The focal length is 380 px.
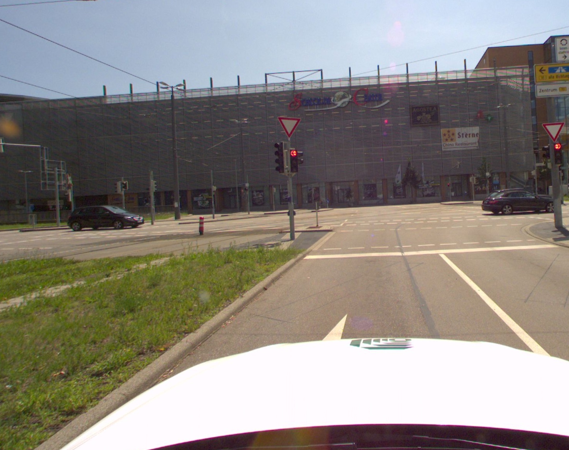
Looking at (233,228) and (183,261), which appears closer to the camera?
(183,261)

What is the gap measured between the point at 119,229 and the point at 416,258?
916 inches

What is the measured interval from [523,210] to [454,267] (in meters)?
16.2

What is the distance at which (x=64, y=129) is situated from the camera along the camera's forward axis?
83.7m

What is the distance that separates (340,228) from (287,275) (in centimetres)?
1012

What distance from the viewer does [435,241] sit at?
11210 mm

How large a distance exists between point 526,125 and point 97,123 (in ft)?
267

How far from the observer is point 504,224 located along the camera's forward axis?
49.7 feet

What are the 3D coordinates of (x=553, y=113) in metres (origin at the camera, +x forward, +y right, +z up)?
(61.36, 51.46, 21.03)

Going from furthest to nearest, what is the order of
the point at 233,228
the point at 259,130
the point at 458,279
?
1. the point at 259,130
2. the point at 233,228
3. the point at 458,279

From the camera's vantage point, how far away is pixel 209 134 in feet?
261

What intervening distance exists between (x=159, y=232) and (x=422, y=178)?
45.0m

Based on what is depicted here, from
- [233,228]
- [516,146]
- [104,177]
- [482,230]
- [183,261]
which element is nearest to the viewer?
[183,261]

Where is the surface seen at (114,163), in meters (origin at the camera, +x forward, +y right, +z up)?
(81.43, -30.99, 12.02)

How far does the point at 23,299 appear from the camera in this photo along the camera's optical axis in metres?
7.61

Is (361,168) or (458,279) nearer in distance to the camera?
(458,279)

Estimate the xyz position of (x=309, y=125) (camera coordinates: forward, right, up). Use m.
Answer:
(69.50, 5.05, 18.24)

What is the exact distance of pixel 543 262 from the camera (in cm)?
696

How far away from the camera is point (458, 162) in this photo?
51432 mm

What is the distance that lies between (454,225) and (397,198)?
5262cm

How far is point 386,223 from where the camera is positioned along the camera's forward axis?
18747 mm

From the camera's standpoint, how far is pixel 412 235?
517 inches

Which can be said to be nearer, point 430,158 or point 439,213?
point 439,213
